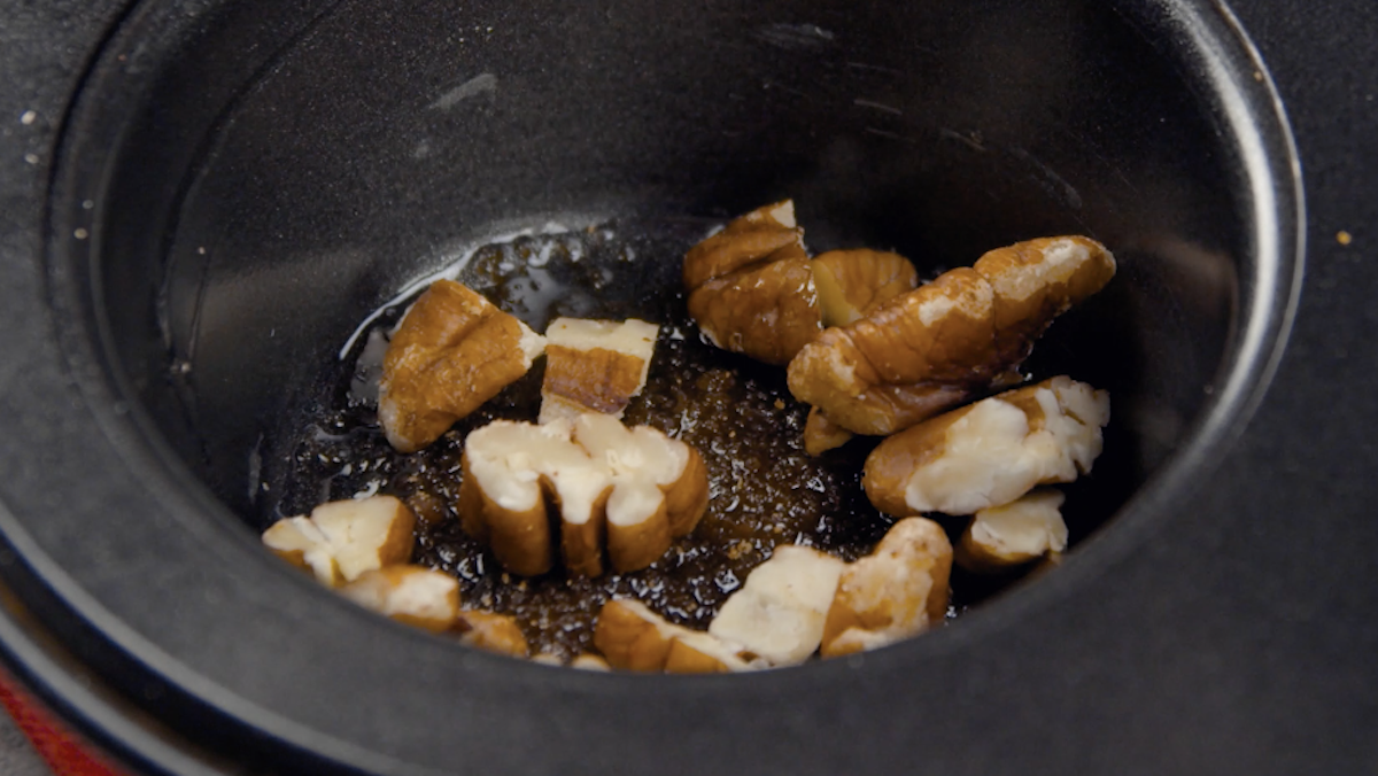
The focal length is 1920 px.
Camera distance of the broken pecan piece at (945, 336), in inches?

approx. 5.6 in

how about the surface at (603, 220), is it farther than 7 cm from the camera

yes

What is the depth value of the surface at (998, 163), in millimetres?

approx. 159 mm

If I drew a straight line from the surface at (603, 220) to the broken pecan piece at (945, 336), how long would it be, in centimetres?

approx. 4.2 cm

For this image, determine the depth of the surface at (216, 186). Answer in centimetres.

approx. 14.3 cm

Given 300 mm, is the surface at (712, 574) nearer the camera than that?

yes

